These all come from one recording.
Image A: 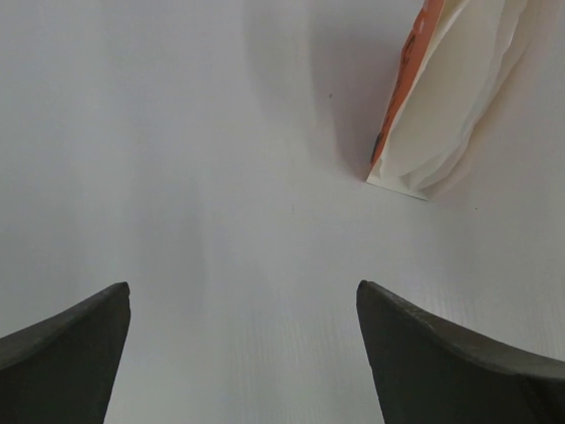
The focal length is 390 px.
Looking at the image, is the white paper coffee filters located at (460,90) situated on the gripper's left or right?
right
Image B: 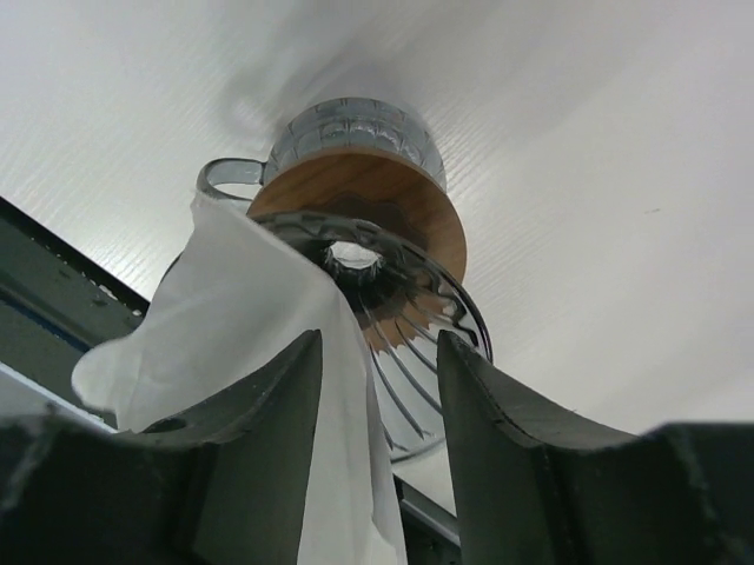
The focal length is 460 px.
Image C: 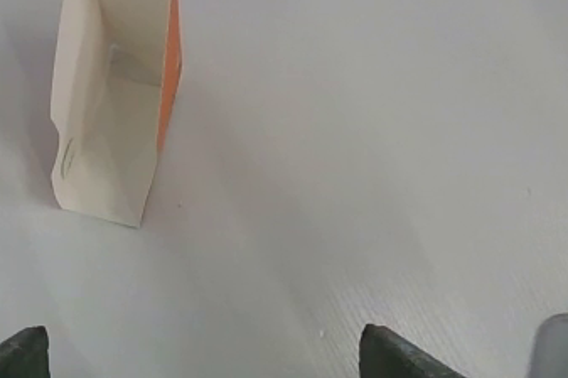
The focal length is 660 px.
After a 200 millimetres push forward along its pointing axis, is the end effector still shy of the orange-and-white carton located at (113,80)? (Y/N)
Y
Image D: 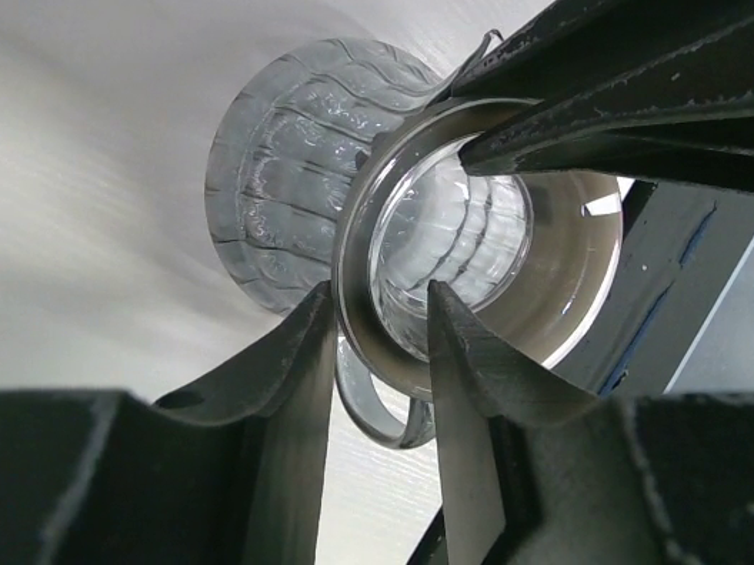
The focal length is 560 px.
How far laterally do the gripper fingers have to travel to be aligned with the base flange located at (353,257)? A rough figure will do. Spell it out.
six millimetres to the left
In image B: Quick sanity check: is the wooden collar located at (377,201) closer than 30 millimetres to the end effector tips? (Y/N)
N
